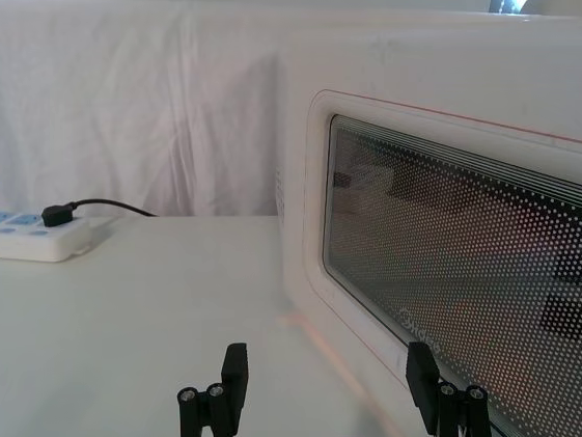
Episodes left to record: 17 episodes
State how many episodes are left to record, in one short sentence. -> There are 17 episodes left to record.
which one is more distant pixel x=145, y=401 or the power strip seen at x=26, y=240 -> power strip seen at x=26, y=240
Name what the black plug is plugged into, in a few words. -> The white power strip
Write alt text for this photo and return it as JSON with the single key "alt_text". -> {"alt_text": "A robot gripper's view of a white microwave-like appliance with a dotted mesh window, on a pale tabletop in front of a white curtain."}
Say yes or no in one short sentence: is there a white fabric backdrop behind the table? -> Yes, white fabric hangs behind the table.
